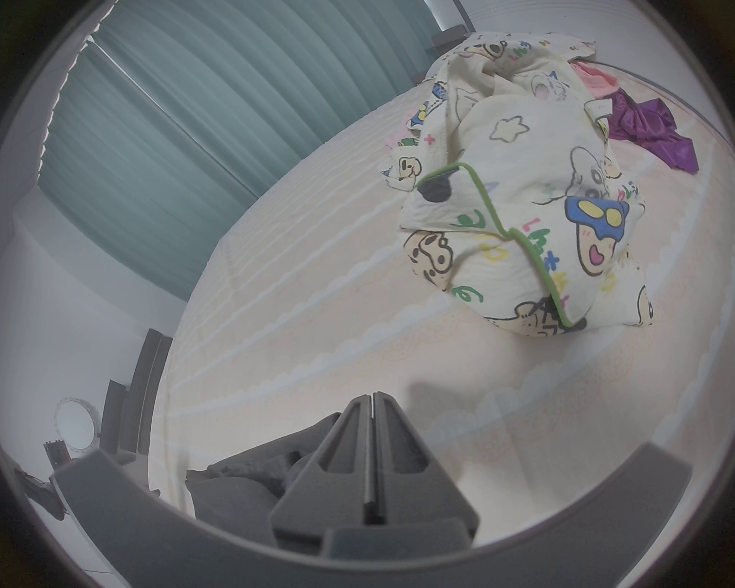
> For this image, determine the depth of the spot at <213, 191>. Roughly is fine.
1.13 metres
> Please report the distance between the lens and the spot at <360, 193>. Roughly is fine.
0.29 metres
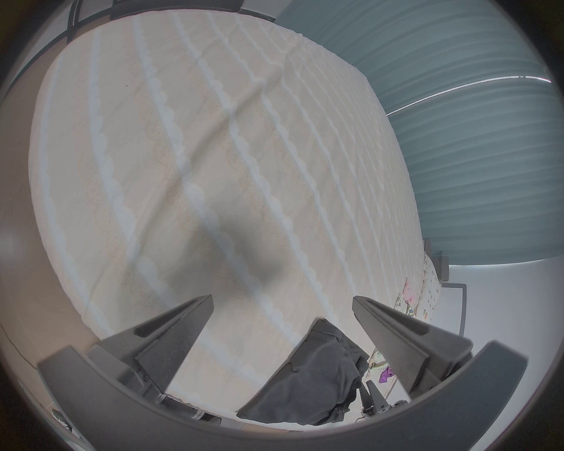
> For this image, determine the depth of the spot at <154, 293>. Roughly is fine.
0.11 metres
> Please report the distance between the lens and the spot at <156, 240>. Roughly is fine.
0.11 metres
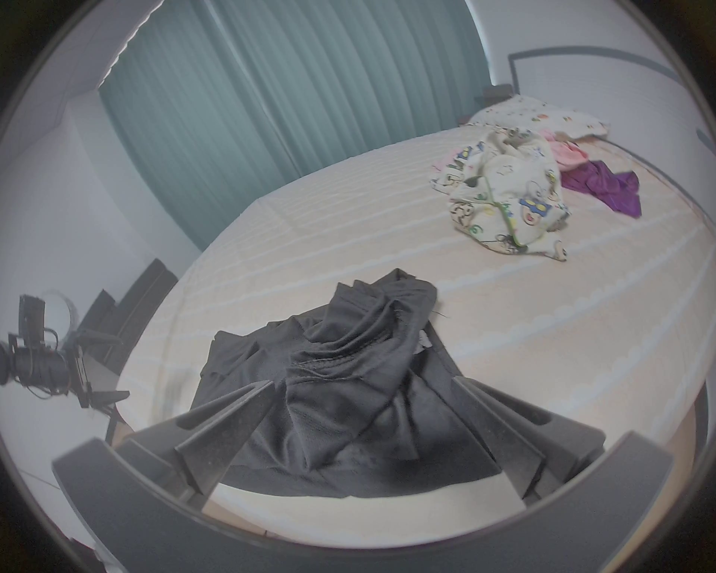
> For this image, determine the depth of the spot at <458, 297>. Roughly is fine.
0.20 metres
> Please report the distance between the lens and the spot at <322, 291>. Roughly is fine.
0.28 metres
